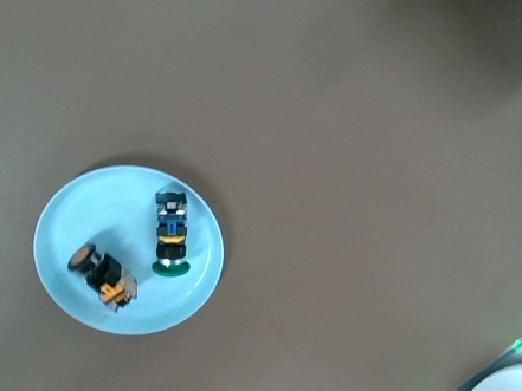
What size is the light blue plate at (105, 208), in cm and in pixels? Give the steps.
Real size ≈ 18.4 cm
Edge pixels: (34, 249), (223, 249)
Size in the image = 223 - 34 = 189 px
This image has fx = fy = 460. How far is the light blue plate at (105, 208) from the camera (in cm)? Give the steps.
Depth = focal length · real size / size in the image = 460 · 18.4 / 189 = 44.8 cm
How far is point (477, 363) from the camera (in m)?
0.613
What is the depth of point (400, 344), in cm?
57.9
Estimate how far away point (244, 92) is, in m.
0.424
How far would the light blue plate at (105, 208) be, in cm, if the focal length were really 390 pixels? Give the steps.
Depth = focal length · real size / size in the image = 390 · 18.4 / 189 = 38.0 cm
